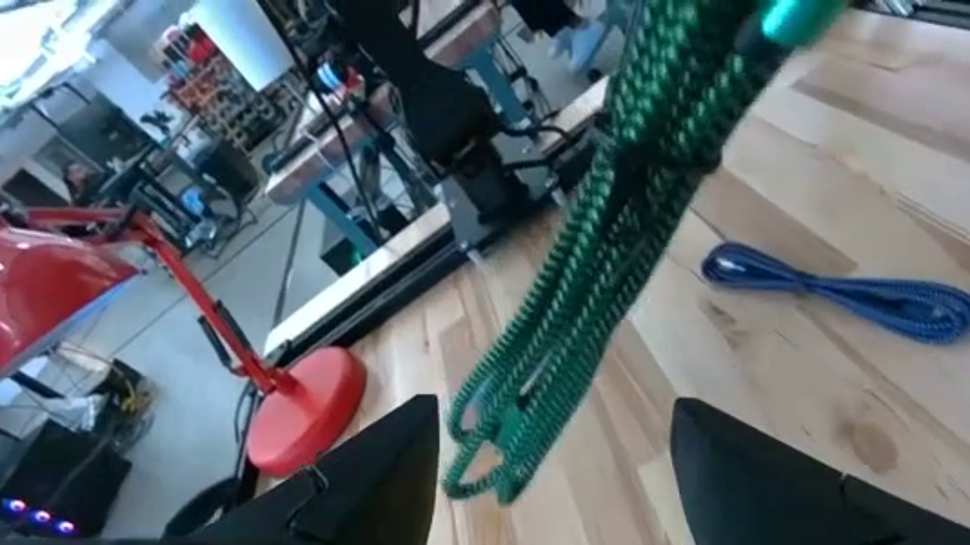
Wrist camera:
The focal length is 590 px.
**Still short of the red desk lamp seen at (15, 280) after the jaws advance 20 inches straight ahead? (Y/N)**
N

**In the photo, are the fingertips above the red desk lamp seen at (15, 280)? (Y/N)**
N

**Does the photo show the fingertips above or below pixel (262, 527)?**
above

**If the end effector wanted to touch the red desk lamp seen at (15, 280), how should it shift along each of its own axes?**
left: 11.5 inches, then down: 1.2 inches, then forward: 8.8 inches

